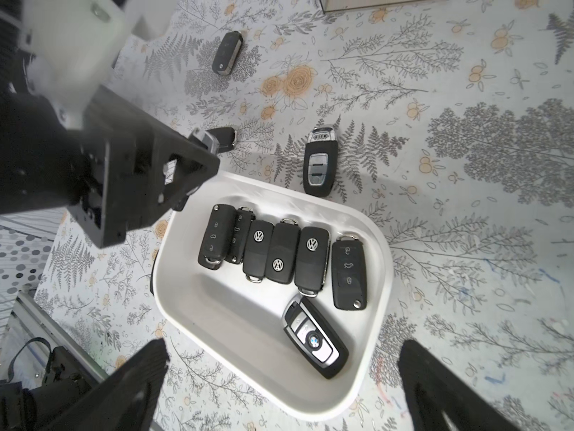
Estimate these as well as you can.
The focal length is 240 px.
Say which is more distant from the camera: the spot at (478, 313) or the spot at (107, 124).
spot at (478, 313)
Report the depth value at the spot at (375, 168). (Unit: centimetres) Digits only.
27
Along the viewing direction, how far away is the spot at (538, 270)? (Unit: centimetres) Digits only.
20
Next, the distance between the spot at (119, 194) and the spot at (538, 270). (Unit: centimetres) Digits only.
31
